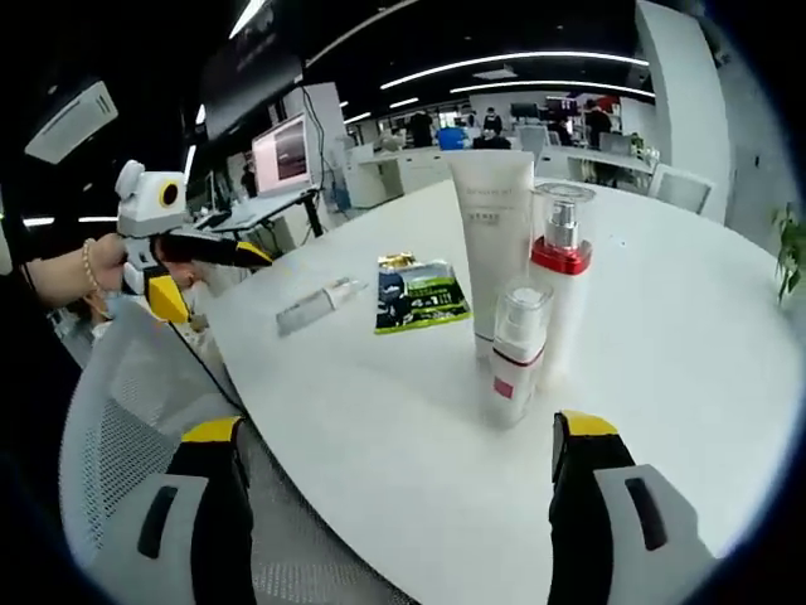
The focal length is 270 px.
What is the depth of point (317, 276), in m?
0.498
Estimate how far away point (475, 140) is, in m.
2.344
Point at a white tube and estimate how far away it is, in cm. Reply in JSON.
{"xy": [494, 182], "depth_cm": 15.7}
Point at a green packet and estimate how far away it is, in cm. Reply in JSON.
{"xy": [421, 295], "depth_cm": 36.6}
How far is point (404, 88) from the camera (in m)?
4.024
